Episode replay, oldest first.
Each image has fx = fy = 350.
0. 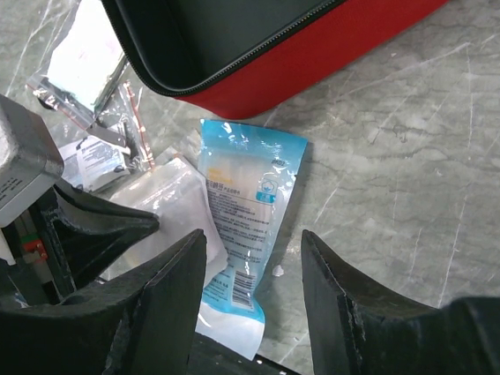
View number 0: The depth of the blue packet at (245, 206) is 0.273 m.
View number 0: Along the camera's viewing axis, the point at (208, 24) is 0.293 m out.
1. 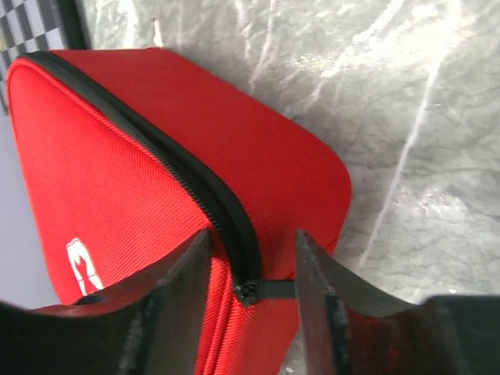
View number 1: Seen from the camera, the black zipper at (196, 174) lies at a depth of 0.150 m.
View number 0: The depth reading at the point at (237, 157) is 0.280 m.
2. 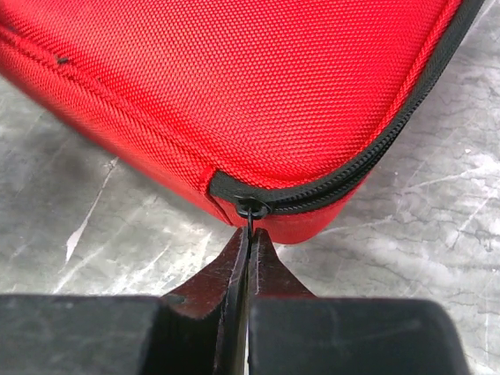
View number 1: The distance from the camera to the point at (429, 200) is 0.168 m.
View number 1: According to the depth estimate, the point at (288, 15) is 0.193 m from the camera.
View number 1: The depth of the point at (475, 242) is 0.158 m.
